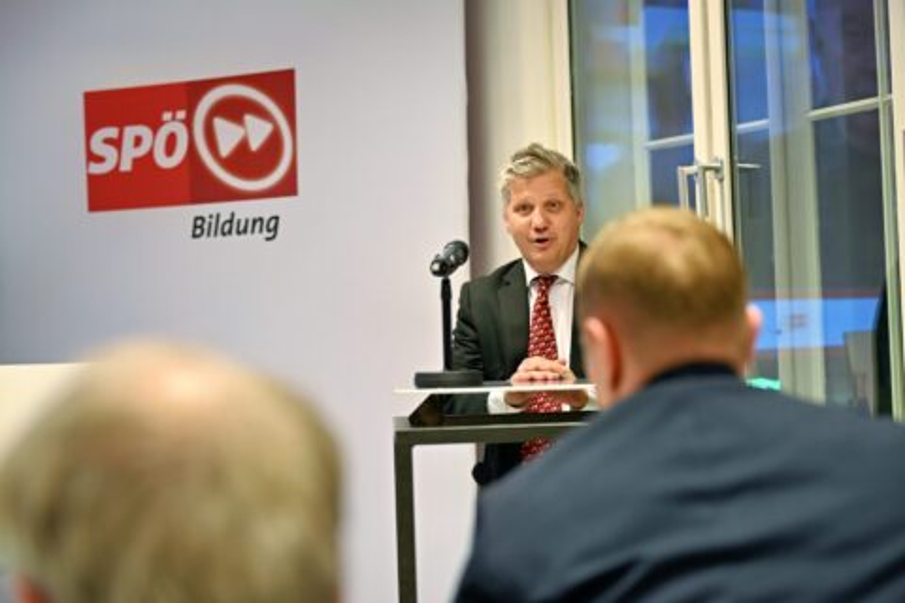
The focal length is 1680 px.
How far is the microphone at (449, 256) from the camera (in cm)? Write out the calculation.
Edges: (466, 242), (433, 275)
True span parallel to the image plane ≈ 9.2 cm
Span in the image = √((466 - 433)² + (275 - 242)²) = 47 px
Depth = focal length · true span / span in the image = 1680 · 9.2 / 47 = 328.9 cm
